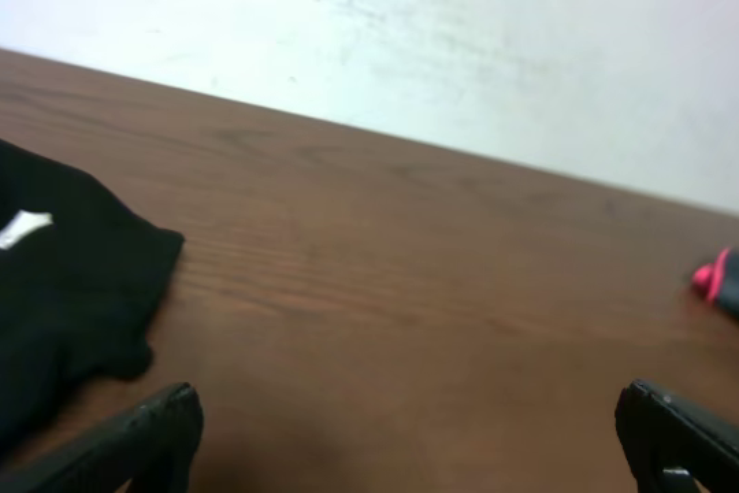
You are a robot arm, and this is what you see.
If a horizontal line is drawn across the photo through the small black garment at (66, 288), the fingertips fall below it.
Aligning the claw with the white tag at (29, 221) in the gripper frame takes 23 centimeters to the left and 3 centimeters down.
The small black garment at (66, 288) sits 23 centimeters from the gripper's fingertips.
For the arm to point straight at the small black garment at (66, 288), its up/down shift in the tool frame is 5 centimeters down.
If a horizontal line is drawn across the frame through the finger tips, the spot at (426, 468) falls below it.
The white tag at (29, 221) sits 27 centimeters from the camera.
